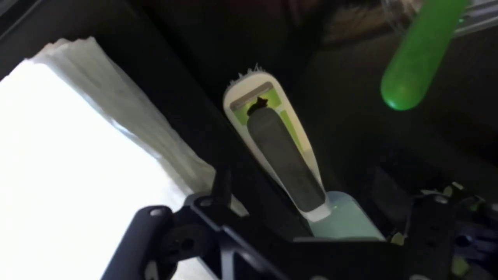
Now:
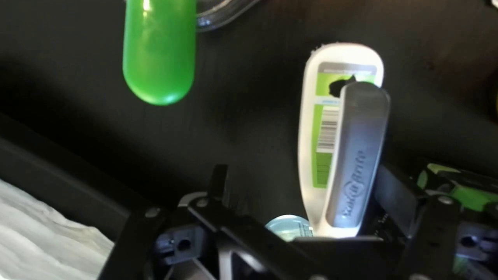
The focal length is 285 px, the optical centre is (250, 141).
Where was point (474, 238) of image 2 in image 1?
on the gripper
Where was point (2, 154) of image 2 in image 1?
[161, 88]
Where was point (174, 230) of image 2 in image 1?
on the gripper
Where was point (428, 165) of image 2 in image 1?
[454, 184]
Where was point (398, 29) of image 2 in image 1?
[470, 81]
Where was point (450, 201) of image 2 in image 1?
on the gripper
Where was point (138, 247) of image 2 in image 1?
on the gripper
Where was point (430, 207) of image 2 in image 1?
on the gripper
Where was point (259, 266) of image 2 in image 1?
on the gripper
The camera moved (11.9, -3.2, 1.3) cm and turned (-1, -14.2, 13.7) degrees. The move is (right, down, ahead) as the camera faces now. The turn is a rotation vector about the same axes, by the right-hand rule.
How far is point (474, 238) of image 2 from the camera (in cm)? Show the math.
Match in image 1: it moves with the camera, so can't triangulate
Estimated depth ≈ 11.3 cm
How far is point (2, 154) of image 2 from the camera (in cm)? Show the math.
Match in image 1: (161, 88)
Lens distortion: small
With the camera's turn undone = (161, 88) rotated by (1, 14.2, -13.7) degrees = (224, 99)
Shift in x = 224 - 2 = 222 px
Pixels from centre = 224 - 250 = -26 px
Depth = (focal length × move right - pixels from centre × move ahead) / shift = (285 × 11.9 - (-26) × 1.3) / 222 = (3391.5 - (-33.8)) / 222 = 3425.3 / 222 = 15.4 cm
